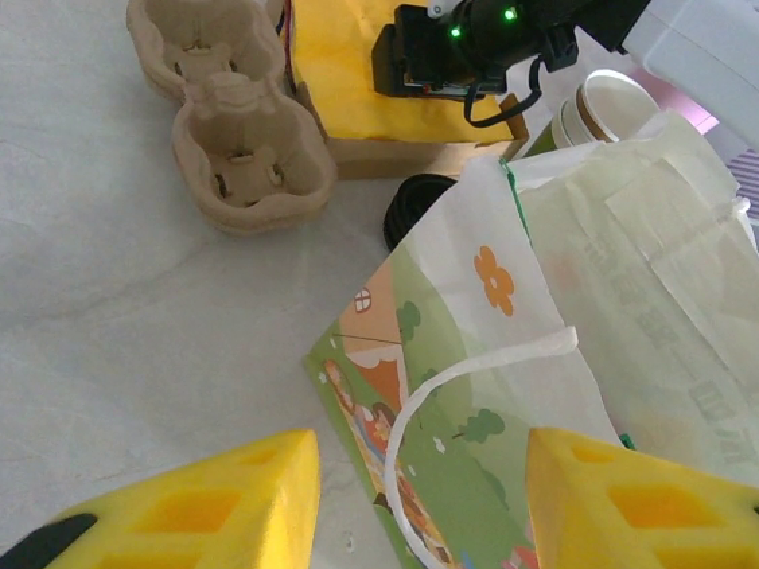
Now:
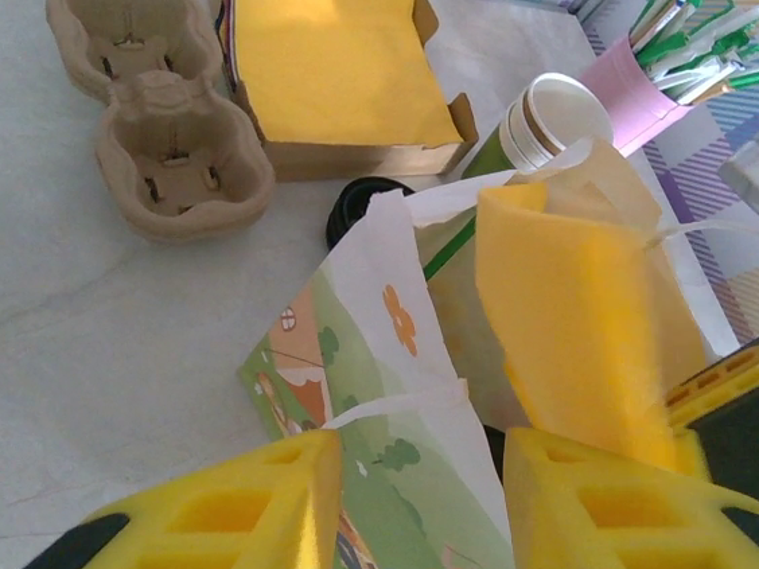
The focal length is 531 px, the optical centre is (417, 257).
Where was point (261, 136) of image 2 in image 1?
[324, 133]
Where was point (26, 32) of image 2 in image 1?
[104, 41]
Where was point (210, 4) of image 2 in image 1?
[269, 13]
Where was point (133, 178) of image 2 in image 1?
[207, 171]
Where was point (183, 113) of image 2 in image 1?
[251, 111]
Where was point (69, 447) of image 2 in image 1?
[148, 428]
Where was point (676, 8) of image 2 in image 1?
hidden
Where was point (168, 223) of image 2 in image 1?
[241, 214]
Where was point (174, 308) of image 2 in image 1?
[241, 299]
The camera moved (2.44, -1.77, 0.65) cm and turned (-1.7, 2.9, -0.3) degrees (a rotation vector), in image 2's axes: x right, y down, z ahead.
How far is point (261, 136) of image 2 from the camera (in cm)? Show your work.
In image 1: (324, 133)
Lens distortion: small
Without the rotation = (324, 133) rotated by (1.7, -2.9, 0.3) degrees = (296, 114)
Disparity in x = 296 - 261 = 35 px
Pixels from centre = 296 - 417 = -121 px
Depth = (focal length * move right - pixels from centre * move ahead) / disparity = (531 * 2.44 - (-121) * 0.65) / 35 = (1295.64 - (-78.65)) / 35 = 1374.29 / 35 = 39.3 cm
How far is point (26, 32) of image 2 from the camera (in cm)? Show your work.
In image 1: (104, 41)
Lens distortion: small
Without the rotation = (104, 41) rotated by (1.7, -2.9, 0.3) degrees = (63, 13)
Disparity in x = 63 - 26 = 37 px
Pixels from centre = 63 - 417 = -354 px
Depth = (focal length * move right - pixels from centre * move ahead) / disparity = (531 * 2.44 - (-354) * 0.65) / 37 = (1295.64 - (-230.1)) / 37 = 1525.74 / 37 = 41.2 cm
